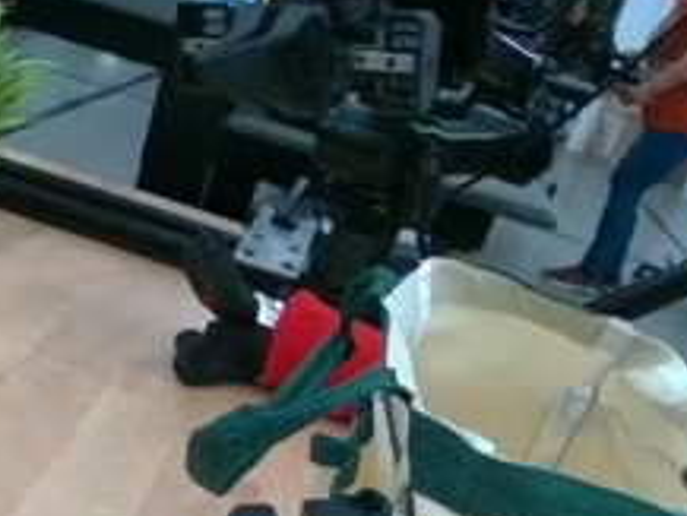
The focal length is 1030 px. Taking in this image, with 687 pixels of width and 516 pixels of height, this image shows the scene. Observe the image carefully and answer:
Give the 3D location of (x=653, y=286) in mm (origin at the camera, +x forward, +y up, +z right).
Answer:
(750, -22, 210)

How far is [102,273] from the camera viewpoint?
699 millimetres

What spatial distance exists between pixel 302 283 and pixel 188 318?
0.398 feet

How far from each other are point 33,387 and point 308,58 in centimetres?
23.6

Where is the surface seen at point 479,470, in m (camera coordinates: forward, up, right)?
(0.250, -0.051, 0.032)

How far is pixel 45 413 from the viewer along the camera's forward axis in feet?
1.605

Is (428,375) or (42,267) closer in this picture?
(428,375)

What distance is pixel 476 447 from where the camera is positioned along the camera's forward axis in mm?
249

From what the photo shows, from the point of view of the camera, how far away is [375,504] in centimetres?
28.7

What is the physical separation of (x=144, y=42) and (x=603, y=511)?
935 mm

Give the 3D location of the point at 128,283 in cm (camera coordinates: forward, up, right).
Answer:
(69.4, -1.7, -14.9)

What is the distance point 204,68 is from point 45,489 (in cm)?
25.6

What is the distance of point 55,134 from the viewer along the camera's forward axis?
11.202 feet

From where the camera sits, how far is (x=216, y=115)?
110.2 centimetres

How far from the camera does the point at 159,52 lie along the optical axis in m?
1.094

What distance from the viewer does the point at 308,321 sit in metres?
0.586

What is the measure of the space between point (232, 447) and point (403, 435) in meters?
0.045

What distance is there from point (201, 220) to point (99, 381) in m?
0.332

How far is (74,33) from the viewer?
1094 millimetres
